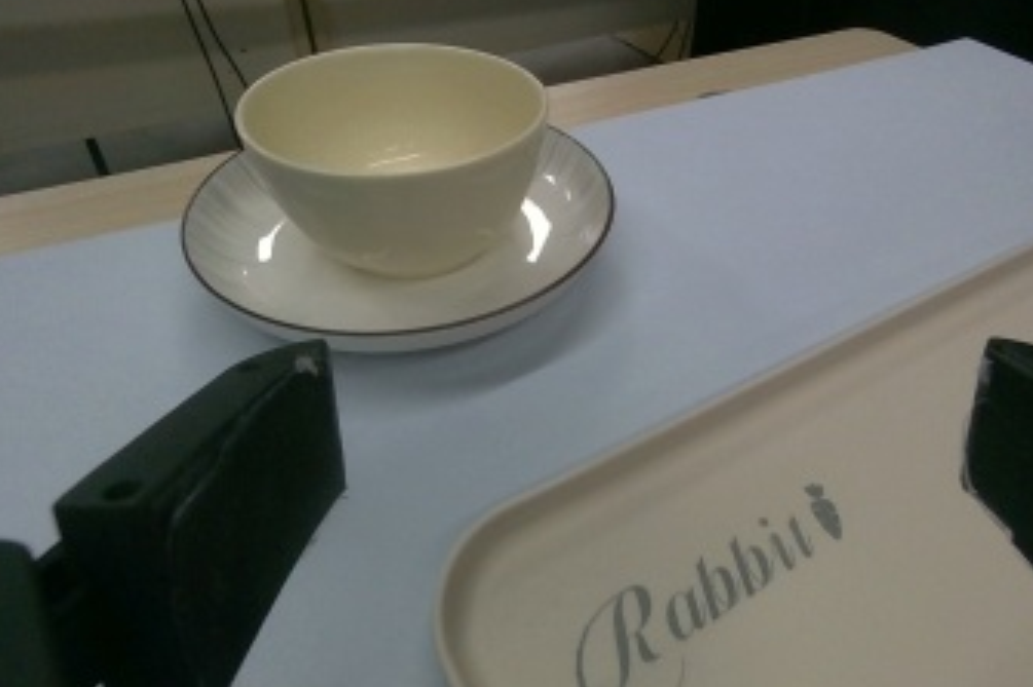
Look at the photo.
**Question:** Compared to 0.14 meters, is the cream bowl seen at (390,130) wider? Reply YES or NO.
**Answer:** NO.

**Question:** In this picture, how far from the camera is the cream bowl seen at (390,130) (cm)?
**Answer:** 32.2

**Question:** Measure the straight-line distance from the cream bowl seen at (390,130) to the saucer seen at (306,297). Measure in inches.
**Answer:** 3.8

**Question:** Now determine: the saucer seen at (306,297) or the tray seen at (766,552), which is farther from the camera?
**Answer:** saucer

